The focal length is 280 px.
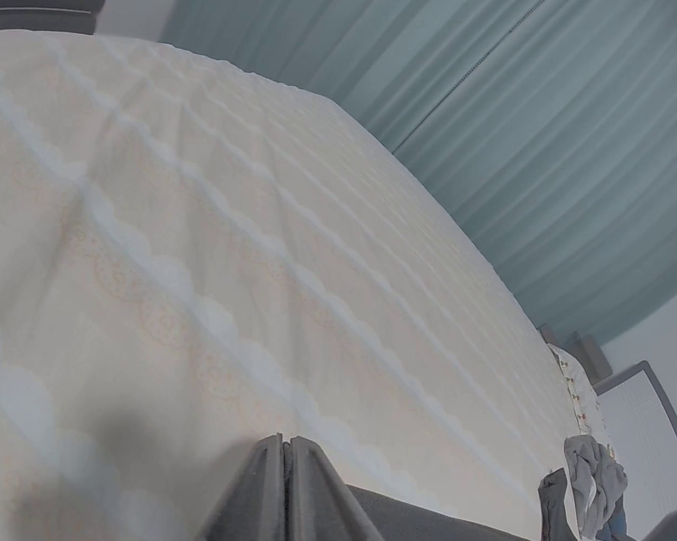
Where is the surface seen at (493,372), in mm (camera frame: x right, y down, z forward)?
(216, 133, 356)

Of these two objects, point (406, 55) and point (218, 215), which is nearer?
point (218, 215)

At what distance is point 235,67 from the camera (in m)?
0.481

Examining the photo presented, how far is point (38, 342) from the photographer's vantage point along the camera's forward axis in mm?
59

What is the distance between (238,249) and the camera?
0.158m

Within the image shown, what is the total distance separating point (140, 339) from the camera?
0.287 ft

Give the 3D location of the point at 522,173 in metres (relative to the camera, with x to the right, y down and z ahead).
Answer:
(0.866, -0.458, 1.210)

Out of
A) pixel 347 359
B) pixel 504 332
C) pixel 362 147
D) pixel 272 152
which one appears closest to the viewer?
pixel 347 359

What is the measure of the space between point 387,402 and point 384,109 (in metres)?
1.403

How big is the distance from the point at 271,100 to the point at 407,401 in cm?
50.4

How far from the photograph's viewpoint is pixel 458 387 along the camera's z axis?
0.252 metres

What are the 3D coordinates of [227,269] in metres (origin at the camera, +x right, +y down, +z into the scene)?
(-0.059, -0.001, 0.142)

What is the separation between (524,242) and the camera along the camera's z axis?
133.7cm

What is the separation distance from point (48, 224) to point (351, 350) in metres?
0.176

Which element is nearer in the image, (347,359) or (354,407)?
(354,407)

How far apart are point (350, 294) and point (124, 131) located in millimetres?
202

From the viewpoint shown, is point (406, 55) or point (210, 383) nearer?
point (210, 383)

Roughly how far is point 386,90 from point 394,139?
23.5 centimetres

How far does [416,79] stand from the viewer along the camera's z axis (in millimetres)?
1177

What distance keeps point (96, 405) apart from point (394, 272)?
0.276 metres

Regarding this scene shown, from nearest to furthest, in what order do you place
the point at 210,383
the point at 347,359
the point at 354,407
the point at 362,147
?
the point at 210,383
the point at 354,407
the point at 347,359
the point at 362,147

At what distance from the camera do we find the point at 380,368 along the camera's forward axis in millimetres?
185

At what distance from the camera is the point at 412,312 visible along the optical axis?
0.272 meters
